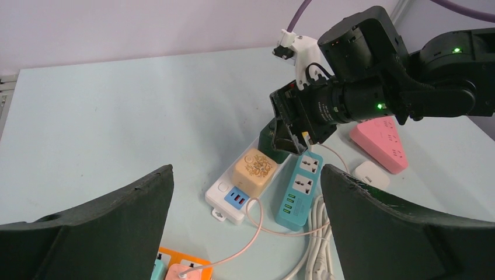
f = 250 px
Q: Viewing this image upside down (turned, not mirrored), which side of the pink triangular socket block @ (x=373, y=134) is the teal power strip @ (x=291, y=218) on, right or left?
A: right
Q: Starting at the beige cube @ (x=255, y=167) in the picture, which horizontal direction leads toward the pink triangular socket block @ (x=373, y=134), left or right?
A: right
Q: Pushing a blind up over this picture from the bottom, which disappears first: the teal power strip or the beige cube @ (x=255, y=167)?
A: the teal power strip
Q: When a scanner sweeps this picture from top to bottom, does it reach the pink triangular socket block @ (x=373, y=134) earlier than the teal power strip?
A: yes
